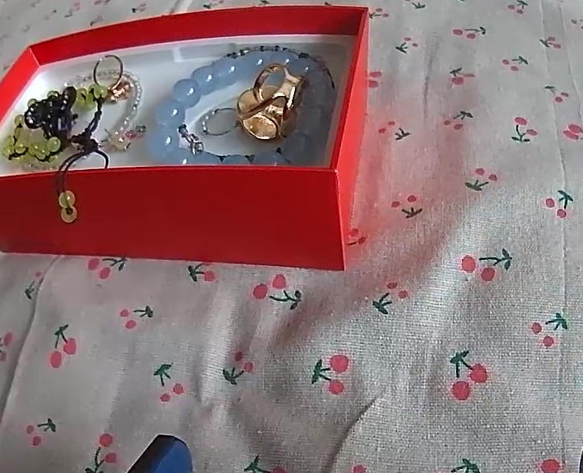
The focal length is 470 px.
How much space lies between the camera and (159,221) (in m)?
0.162

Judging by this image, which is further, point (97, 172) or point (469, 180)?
point (469, 180)

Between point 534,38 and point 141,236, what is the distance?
0.742ft

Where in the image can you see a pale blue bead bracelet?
(192, 113)

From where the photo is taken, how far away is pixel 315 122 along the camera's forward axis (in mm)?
154

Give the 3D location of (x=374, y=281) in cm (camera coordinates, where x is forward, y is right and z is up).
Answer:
(16.4, 3.0, -1.6)

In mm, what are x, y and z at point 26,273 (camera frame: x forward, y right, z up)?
(196, -128, -12)

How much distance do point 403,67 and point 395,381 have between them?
6.30 inches

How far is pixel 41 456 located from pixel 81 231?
90mm

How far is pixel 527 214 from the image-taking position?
0.162 meters

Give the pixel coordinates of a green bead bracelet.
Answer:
(40, 140)

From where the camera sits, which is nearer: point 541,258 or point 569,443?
point 569,443

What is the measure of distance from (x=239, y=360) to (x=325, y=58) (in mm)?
120

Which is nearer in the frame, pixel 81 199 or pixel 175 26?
pixel 81 199

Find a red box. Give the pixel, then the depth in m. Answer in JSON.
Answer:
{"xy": [161, 217], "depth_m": 0.160}

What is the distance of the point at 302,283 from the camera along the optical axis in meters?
0.173

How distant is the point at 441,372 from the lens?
5.54 inches

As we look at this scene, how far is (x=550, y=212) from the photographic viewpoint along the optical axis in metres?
0.160

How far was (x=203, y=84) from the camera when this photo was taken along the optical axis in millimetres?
176

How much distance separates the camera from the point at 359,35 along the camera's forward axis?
159mm
